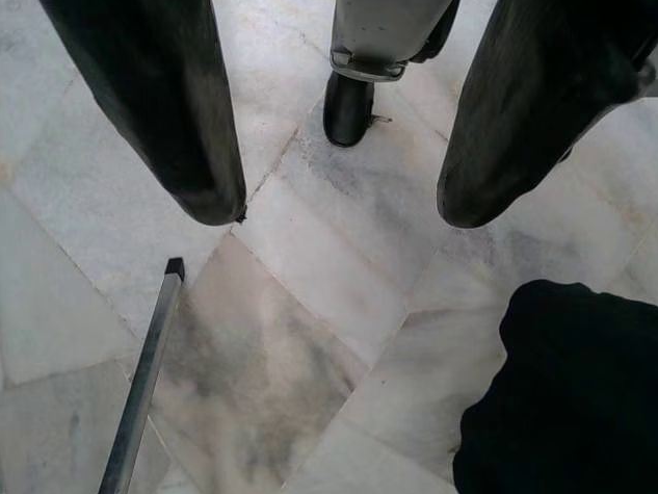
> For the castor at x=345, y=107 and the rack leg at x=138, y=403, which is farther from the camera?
the castor
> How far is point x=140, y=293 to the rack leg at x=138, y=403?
roughly 24.1 cm
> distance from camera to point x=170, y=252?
roughly 63.9 cm
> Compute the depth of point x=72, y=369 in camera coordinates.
roughly 64.4 cm
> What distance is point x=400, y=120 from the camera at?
roughly 62.7 cm
